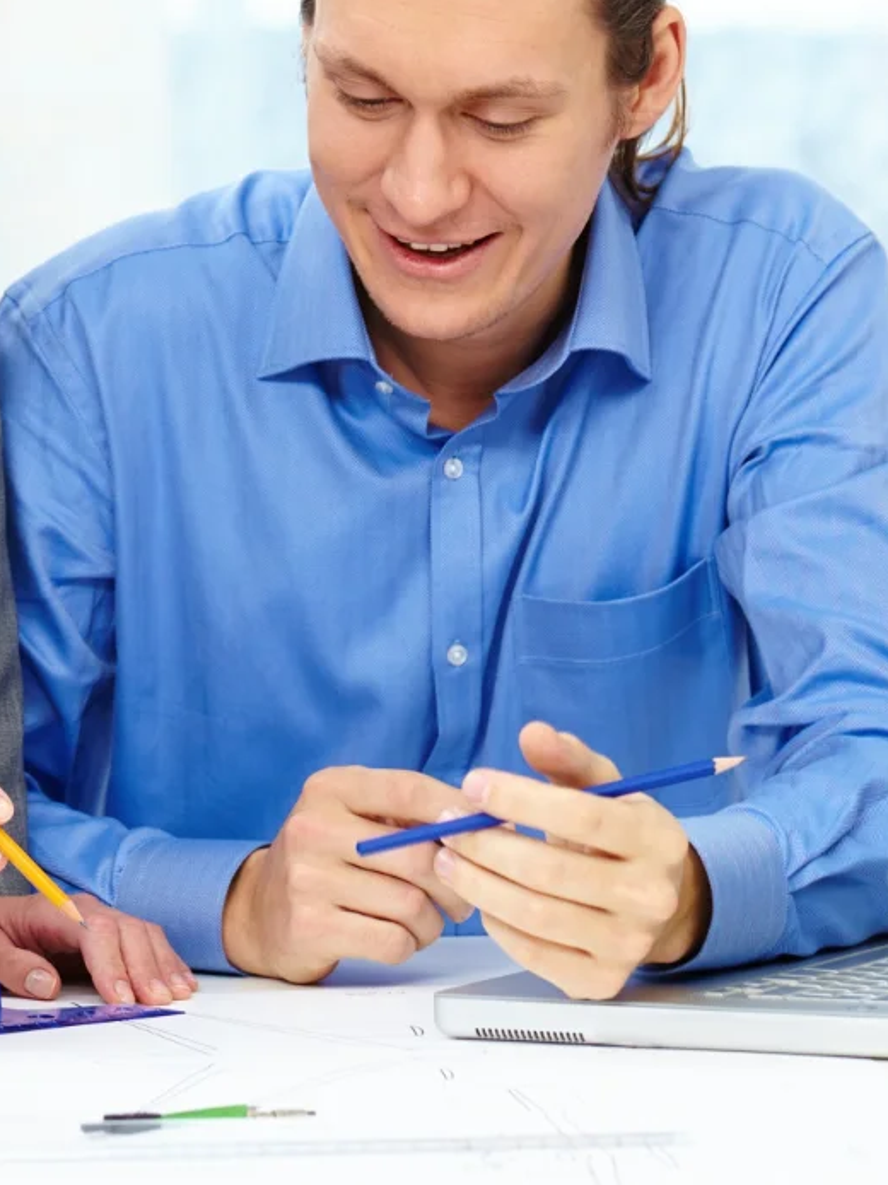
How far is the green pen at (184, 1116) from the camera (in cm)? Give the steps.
Opposite edges: (82, 1125), (310, 1109)
True size parallel to the image plane ≈ 8.3 cm
Size in pixels = √((310 − 82)² + (1125 − 1109)²) = 229 px
Focal length ≈ 5640 px
Distance from the camera = focal length × true size / size in pixels = 5640 × 8.3 / 229 = 204.4 cm
